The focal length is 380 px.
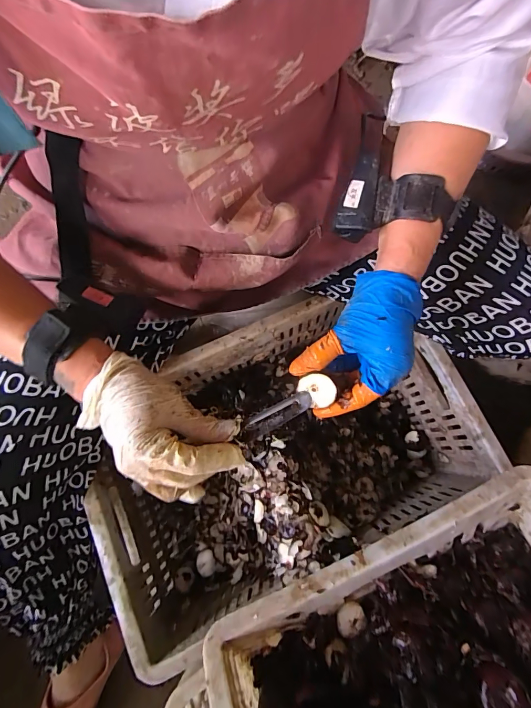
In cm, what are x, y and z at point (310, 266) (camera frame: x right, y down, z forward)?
(5.2, -10.1, 43.1)

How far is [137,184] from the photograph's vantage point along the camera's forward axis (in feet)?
1.066

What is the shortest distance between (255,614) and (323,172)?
1.320 feet

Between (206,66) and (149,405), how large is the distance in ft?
0.723

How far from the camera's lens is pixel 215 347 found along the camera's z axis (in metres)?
0.483

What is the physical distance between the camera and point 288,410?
1.062 ft

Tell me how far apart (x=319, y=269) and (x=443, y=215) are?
0.508 feet

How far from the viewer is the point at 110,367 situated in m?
0.304

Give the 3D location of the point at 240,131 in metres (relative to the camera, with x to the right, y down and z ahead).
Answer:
(-0.017, -0.159, 0.267)

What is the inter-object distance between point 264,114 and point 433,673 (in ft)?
1.550

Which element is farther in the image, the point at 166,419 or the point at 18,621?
the point at 18,621

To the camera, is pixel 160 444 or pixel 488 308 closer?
pixel 160 444

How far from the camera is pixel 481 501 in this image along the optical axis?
339mm

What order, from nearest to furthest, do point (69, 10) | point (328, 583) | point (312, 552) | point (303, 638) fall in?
point (69, 10)
point (328, 583)
point (303, 638)
point (312, 552)

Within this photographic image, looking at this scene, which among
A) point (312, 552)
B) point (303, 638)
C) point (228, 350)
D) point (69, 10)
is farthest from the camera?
point (228, 350)

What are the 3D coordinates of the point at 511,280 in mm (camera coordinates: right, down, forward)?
(256, -77, 384)

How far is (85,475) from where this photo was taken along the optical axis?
450 millimetres

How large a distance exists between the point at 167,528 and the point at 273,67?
0.601 metres

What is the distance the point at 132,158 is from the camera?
0.980 ft

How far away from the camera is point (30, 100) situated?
0.208 meters

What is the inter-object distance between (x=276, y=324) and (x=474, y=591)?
35.8cm

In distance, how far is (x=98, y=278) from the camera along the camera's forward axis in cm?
38.3

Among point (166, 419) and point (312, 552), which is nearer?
point (166, 419)
